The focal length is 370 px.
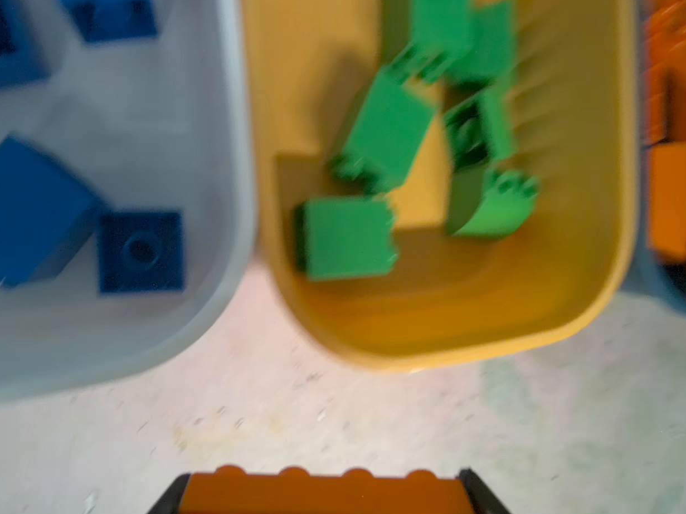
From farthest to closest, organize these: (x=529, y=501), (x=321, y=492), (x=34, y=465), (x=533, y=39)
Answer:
1. (x=529, y=501)
2. (x=533, y=39)
3. (x=34, y=465)
4. (x=321, y=492)

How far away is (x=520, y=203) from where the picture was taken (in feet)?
0.640

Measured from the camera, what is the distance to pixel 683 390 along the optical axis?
0.292 metres

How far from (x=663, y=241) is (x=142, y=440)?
29.5 centimetres

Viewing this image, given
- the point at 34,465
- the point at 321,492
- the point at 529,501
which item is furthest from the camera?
the point at 529,501

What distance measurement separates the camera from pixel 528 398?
243mm

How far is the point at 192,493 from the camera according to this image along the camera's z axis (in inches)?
2.77

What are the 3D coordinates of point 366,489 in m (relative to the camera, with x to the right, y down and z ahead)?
(0.005, 0.043, 0.073)

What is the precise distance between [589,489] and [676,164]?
0.204 meters

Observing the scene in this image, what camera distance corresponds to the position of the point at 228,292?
11.6 centimetres

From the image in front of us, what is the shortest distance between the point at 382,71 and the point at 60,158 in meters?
0.139

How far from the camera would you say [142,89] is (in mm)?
160

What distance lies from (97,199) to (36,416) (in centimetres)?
9.5

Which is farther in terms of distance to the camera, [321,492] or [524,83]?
[524,83]

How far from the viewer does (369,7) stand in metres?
0.193

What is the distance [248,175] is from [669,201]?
24.0 centimetres

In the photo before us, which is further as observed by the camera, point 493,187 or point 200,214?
point 493,187

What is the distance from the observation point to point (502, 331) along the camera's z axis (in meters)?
0.164

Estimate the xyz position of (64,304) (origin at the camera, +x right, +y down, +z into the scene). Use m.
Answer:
(-0.118, 0.019, 0.153)

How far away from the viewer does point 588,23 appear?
175 millimetres

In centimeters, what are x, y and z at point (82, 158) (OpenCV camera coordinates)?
(-11.1, -3.9, 15.5)

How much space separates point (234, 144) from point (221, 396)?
0.118 m

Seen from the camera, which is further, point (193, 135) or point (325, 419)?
point (325, 419)
